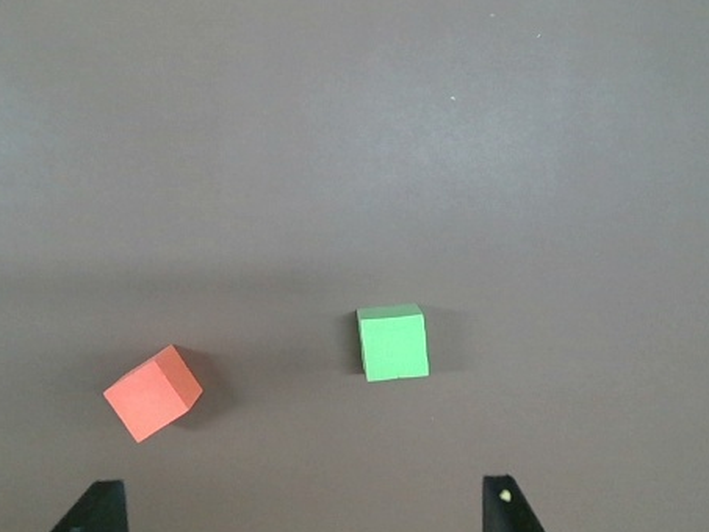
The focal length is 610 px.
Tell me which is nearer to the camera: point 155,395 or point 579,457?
point 155,395

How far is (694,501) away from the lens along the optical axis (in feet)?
2.12

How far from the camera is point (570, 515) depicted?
2.121 feet

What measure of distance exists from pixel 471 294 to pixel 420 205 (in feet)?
0.34

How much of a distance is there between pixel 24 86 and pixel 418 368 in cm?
47.3

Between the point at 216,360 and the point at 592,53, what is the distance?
48.3 cm

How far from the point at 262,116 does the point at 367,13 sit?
0.14 m

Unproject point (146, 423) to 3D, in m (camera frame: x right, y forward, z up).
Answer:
(-0.200, 0.578, -0.151)

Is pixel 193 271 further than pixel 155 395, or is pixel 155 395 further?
pixel 193 271

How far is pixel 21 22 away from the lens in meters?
0.58

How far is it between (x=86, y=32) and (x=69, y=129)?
0.314 ft

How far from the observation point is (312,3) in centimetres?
58.1

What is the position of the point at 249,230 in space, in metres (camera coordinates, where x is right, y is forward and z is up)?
(-0.106, 0.609, 0.035)

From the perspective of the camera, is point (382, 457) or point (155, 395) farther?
point (382, 457)

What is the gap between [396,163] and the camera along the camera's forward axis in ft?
1.97

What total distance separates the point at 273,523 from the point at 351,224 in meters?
0.33

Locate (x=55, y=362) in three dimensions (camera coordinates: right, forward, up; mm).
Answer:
(-312, 625, -100)

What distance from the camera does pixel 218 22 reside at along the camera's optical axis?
0.58m

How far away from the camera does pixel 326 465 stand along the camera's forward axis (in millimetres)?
639

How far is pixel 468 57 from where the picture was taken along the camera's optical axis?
58.8 centimetres

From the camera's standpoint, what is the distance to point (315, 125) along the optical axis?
0.60 metres
